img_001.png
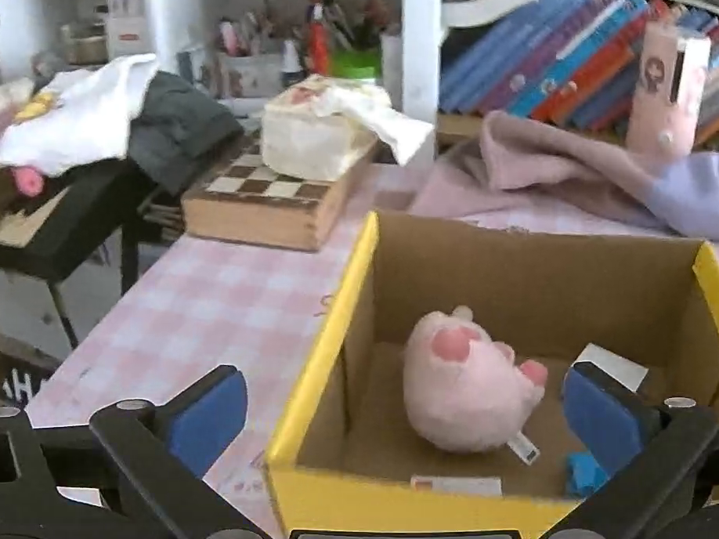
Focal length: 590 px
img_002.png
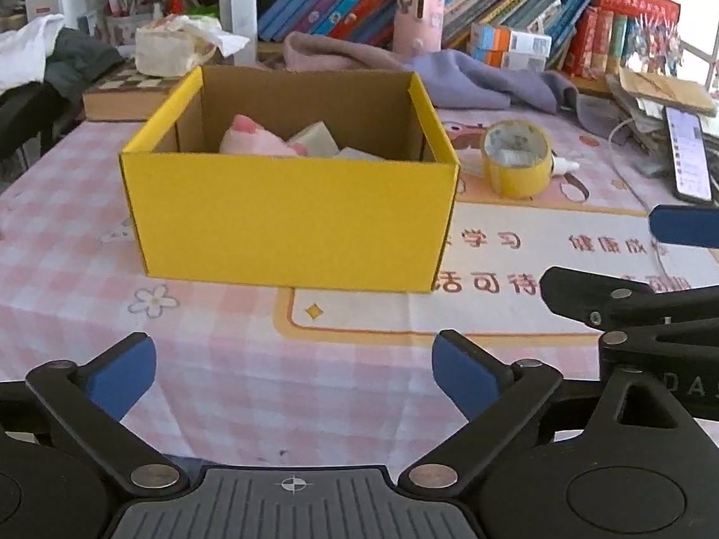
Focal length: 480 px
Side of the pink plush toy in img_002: left.
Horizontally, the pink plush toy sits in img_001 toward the right.
